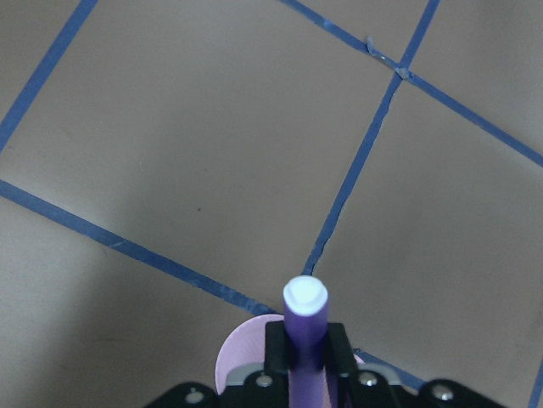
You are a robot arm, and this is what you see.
### What's the z-distance of the surface at (343,366) from the camera? Roughly is fine.
121 millimeters

### Which is nearer to the camera, would you say: the purple pen at (305,332) or the surface at (324,13)?
The purple pen at (305,332)

### Could you work out the distance between the surface at (343,366) and the surface at (324,13)? Roughly is fine.
309 millimeters

